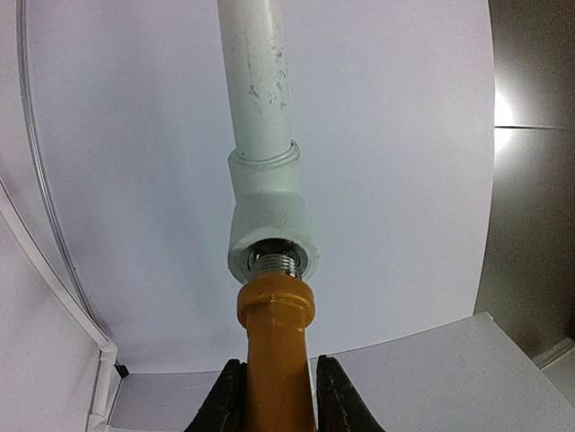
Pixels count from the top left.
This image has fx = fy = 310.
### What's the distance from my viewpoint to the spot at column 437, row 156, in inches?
21.8 in.

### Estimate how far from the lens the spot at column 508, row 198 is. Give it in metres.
0.660 m.

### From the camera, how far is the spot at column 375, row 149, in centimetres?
53.2 cm.

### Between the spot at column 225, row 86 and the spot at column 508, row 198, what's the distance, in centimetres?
73.0 cm.

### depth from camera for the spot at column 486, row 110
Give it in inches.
21.0 in.

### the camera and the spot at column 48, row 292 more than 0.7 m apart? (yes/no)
No.

